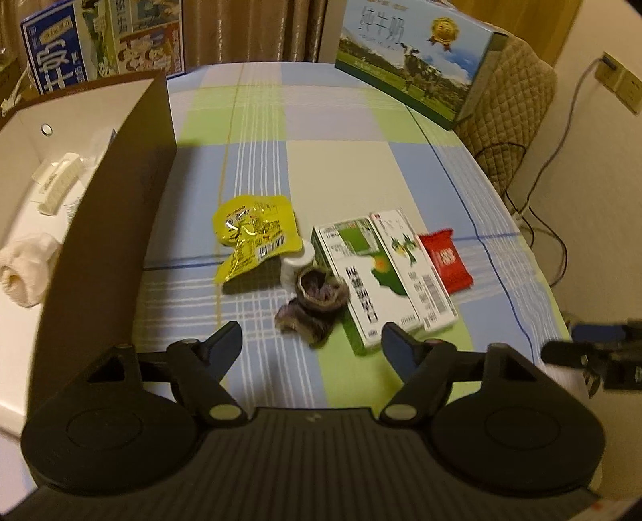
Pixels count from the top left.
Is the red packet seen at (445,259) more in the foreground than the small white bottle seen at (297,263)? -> no
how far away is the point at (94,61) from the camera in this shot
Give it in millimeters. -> 309 mm
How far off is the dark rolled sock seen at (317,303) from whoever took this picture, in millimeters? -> 200 mm
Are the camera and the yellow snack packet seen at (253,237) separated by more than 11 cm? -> yes
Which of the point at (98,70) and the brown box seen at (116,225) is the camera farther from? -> the point at (98,70)
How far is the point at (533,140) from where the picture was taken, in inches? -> 26.9 in
